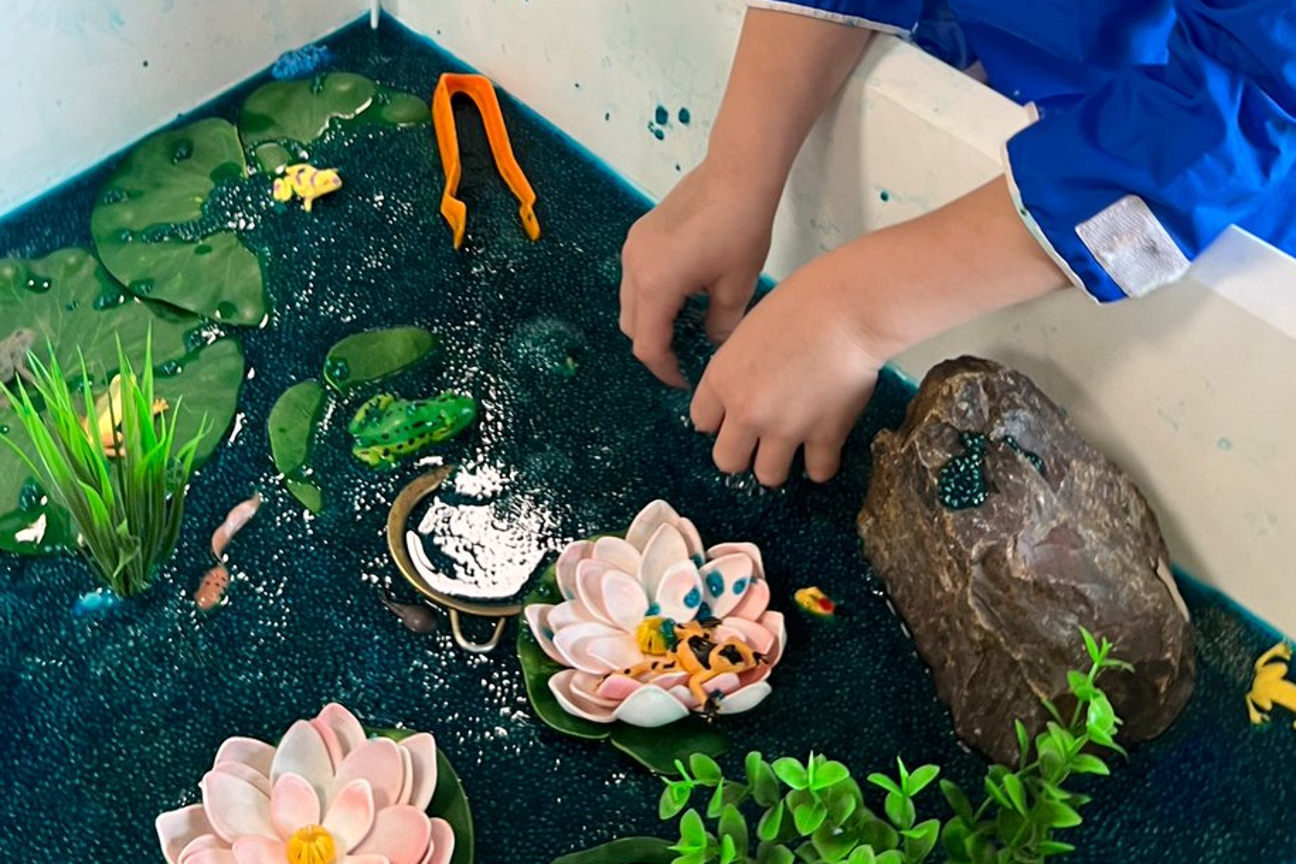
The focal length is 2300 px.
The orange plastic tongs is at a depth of 123 cm.
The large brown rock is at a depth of 97 cm.
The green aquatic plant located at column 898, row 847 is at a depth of 91 cm.
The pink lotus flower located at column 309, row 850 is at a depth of 94 cm.
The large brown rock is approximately 11 cm in width.
